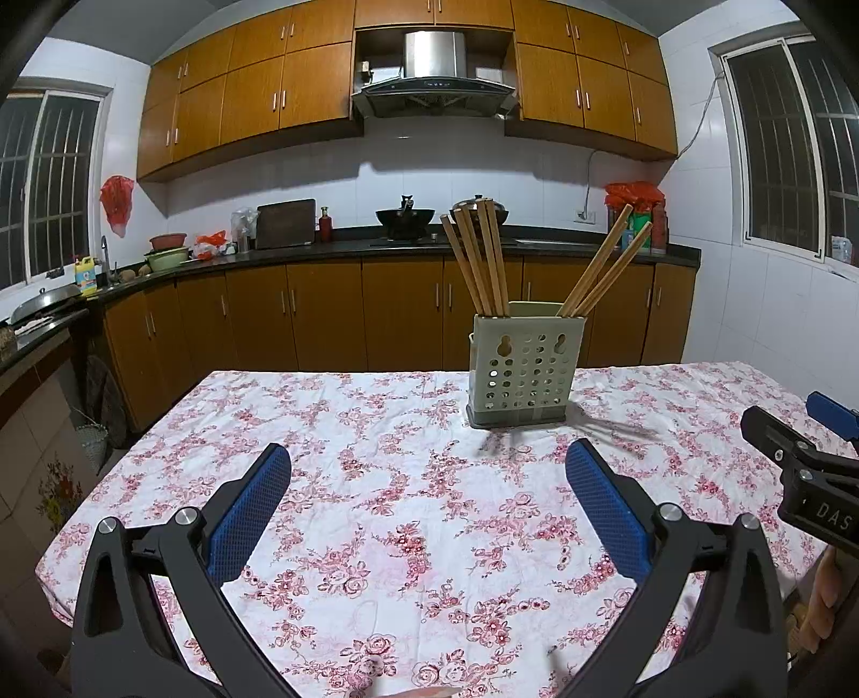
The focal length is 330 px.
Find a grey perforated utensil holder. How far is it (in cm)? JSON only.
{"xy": [523, 360], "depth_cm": 37.4}
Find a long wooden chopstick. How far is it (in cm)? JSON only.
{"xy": [463, 219], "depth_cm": 27.6}
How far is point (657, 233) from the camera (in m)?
1.711
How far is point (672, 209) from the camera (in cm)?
163.6
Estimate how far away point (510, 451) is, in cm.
35.5
